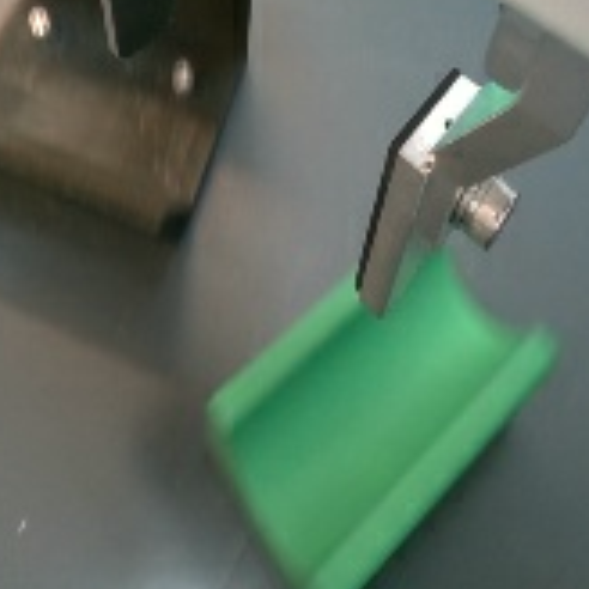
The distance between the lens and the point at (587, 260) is 10.1 inches.
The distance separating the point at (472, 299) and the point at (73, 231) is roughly 6.6 inches.
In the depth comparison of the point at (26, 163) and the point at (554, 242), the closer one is the point at (26, 163).
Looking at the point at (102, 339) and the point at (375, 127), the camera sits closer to the point at (102, 339).
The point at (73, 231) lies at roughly 9.0 inches from the camera.
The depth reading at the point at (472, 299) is 9.5 inches.
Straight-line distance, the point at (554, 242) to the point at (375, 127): 3.4 inches.
